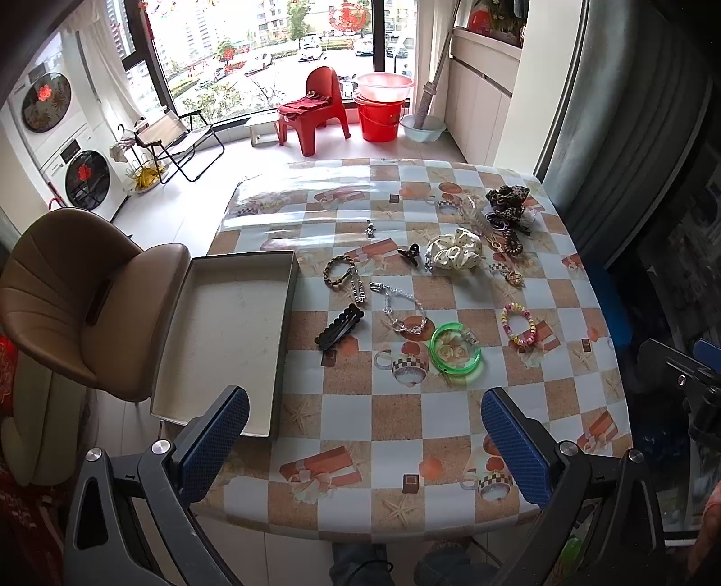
In this image, the depth of the spot at (185, 235) is roughly 1.33m.
In this image, the depth of the spot at (249, 297) is roughly 0.43m.
Of the spot at (509, 446) and the spot at (244, 283), the camera is farther from the spot at (244, 283).
